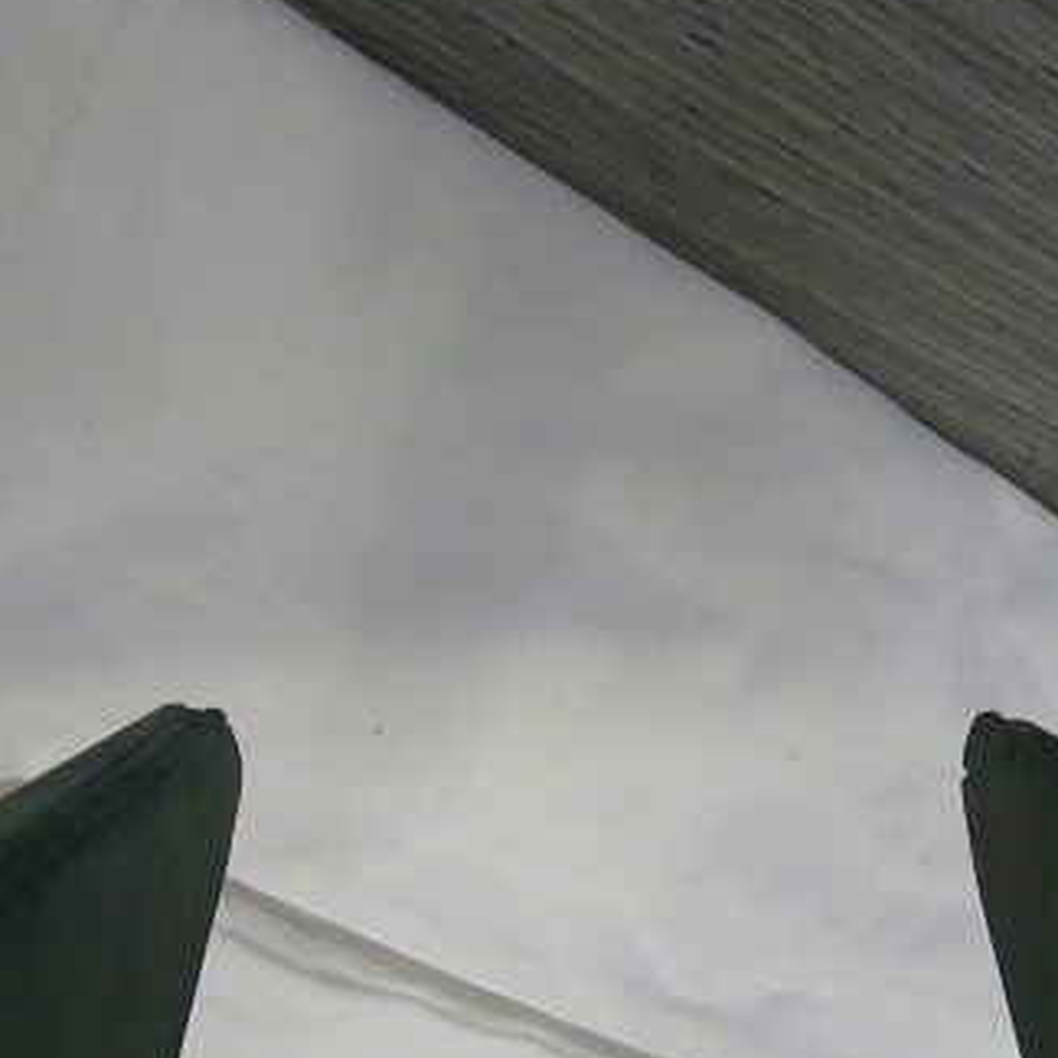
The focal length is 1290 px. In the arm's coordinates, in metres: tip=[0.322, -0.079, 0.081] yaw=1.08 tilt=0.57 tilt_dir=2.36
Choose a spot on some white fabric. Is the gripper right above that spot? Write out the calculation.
White fabric: pixel (207, 380)
Spot straight below the gripper: (526, 565)
Error right in the image ≈ -0.047 m
Error up in the image ≈ 0.033 m
Image right, in the arm's axes = (cos(yaw), sin(yaw)) = (cos(1.08), sin(1.08)) = (0.471, 0.882)
Image up, in the arm's axes = (-sin(yaw), cos(yaw)) = (-0.882, 0.471)
Move = error right × image right + error up × image up = -0.047 × (0.471, 0.882) + 0.033 × (-0.882, 0.471) = (-0.051, -0.026) m
New position = tip + move = (0.322, -0.079) + (-0.051, -0.026) = (0.271, -0.105) m
Length of the move = √((-0.051)² + (-0.026)²) = 0.057 m
Lined up (within 0.02 m)? 0.057 ≥ 0.02, so no
